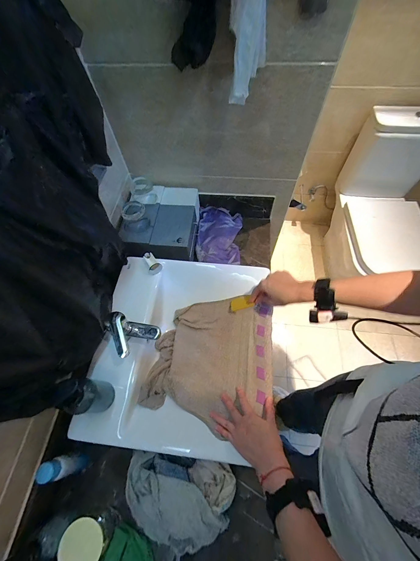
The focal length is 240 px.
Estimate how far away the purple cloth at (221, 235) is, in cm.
87.5
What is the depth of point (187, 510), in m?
0.481
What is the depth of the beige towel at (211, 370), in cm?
61.7
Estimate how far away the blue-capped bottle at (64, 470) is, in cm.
53.7
